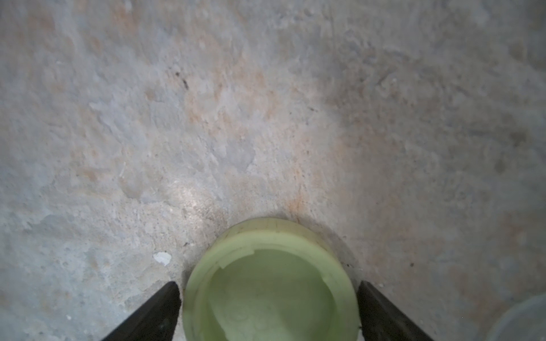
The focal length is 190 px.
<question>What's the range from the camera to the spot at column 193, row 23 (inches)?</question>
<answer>around 3.4in</answer>
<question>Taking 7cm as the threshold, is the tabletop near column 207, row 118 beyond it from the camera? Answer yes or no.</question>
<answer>yes</answer>
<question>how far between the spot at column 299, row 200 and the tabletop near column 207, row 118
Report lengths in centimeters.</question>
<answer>around 5.8cm</answer>
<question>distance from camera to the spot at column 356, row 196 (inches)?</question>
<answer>around 3.6in</answer>
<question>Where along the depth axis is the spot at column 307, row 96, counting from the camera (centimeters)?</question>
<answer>around 8.8cm</answer>
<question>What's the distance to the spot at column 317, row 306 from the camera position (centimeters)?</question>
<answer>around 9.4cm</answer>
